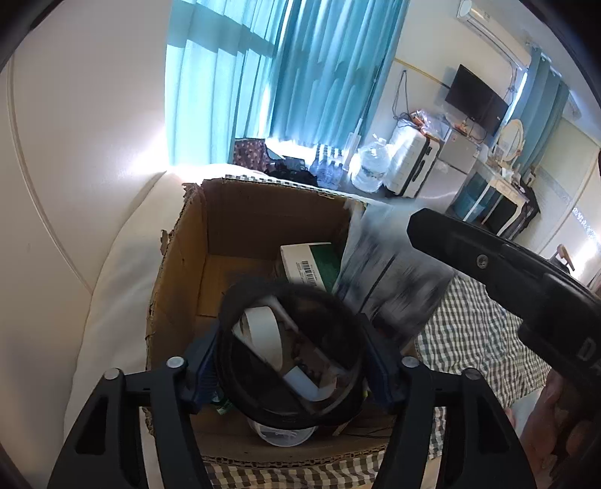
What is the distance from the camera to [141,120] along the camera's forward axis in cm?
29.2

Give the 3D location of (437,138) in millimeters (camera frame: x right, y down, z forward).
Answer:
(1115, -911, 1337)

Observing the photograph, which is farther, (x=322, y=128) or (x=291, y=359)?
(x=322, y=128)

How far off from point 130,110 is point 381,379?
0.45 m

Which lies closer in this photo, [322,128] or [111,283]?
[111,283]

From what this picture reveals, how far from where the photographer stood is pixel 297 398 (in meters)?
0.08

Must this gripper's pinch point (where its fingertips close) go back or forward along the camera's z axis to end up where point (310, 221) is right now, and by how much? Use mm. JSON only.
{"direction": "forward", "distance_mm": 167}

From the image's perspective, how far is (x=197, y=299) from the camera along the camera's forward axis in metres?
0.30

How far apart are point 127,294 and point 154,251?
84 millimetres

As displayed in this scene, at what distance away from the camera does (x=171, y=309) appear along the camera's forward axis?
185 mm

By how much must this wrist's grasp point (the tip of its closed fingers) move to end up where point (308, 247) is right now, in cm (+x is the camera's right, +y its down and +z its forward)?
(2.3, -4.9, 17.1)

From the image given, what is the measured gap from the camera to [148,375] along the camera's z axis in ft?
0.21

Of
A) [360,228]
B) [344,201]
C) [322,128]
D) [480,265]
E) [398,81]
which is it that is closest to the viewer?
[480,265]

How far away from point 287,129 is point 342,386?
216.2cm

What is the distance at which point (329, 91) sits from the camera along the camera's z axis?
1547mm

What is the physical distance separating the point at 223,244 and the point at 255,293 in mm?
254

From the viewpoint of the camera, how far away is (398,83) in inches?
52.83

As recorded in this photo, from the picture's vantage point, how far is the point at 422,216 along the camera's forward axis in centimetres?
8.9

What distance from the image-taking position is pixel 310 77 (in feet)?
4.82

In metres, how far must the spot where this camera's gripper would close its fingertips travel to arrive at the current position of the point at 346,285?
0.04

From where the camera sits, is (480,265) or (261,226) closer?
(480,265)

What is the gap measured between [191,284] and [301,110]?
1961 millimetres

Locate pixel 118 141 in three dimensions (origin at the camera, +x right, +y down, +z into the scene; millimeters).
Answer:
(-273, -184, 255)

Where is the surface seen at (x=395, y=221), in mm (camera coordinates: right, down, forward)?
(57, -20, 116)

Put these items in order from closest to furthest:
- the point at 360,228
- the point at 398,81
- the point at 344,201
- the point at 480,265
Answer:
1. the point at 480,265
2. the point at 360,228
3. the point at 344,201
4. the point at 398,81

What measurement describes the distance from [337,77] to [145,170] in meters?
1.82

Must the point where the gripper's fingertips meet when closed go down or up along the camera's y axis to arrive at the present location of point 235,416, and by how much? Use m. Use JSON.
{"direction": "down", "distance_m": 0.154}
